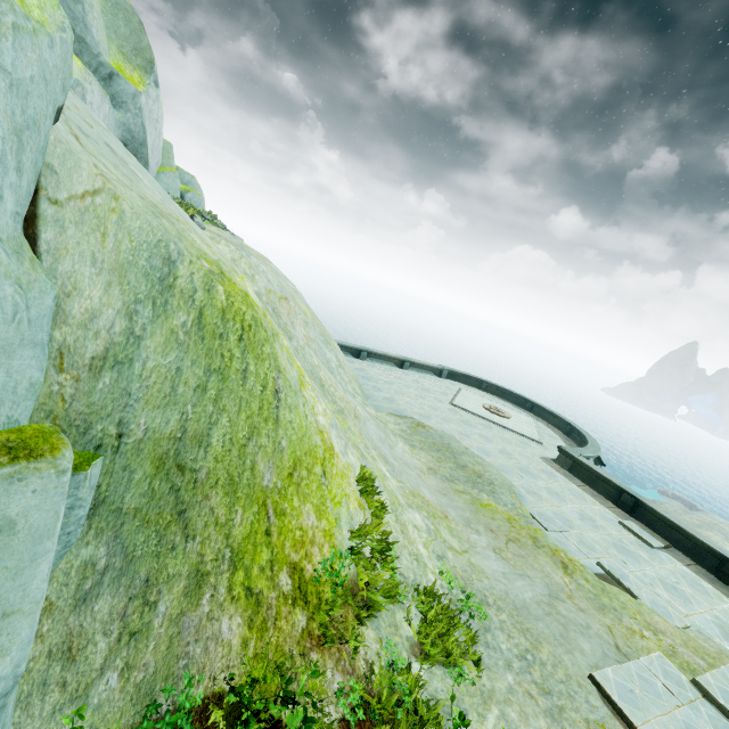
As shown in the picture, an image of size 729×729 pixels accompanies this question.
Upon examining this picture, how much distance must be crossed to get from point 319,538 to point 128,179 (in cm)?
502

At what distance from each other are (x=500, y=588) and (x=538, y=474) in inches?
395

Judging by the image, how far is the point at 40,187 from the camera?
3133 millimetres

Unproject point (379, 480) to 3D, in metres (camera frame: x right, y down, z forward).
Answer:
(0.34, 2.56, 8.07)

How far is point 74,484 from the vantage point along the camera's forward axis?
302 cm

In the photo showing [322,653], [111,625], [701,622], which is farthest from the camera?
[701,622]

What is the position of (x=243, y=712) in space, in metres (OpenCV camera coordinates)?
(-1.20, 3.45, 3.61)

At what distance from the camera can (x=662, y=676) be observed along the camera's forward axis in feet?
22.7

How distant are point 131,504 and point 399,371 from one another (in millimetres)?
23425

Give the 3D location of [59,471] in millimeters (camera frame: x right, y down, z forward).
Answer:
(-1855, 648, 2219)

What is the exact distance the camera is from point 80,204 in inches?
131

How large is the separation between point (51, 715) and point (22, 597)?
192 cm

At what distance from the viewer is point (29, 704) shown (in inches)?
117

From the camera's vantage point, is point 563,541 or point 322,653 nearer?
point 322,653

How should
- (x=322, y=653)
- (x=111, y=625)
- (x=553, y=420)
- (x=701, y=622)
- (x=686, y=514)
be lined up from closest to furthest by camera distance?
(x=111, y=625)
(x=322, y=653)
(x=701, y=622)
(x=553, y=420)
(x=686, y=514)

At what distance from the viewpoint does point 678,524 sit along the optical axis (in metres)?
14.1

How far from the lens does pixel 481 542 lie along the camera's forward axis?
9172 millimetres

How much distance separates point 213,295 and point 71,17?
16.0m

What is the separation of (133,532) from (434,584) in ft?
16.5

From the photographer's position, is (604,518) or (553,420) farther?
(553,420)

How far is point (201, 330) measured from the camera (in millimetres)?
4043

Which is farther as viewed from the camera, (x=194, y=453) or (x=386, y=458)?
(x=386, y=458)

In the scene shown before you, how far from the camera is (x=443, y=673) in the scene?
5.44m
